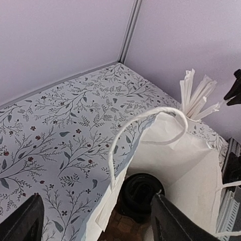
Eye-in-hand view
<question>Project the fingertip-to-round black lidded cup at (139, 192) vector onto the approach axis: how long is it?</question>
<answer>0.14 m</answer>
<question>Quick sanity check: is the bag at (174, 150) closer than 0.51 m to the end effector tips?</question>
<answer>Yes</answer>
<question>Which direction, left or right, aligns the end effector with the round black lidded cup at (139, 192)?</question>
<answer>Right</answer>
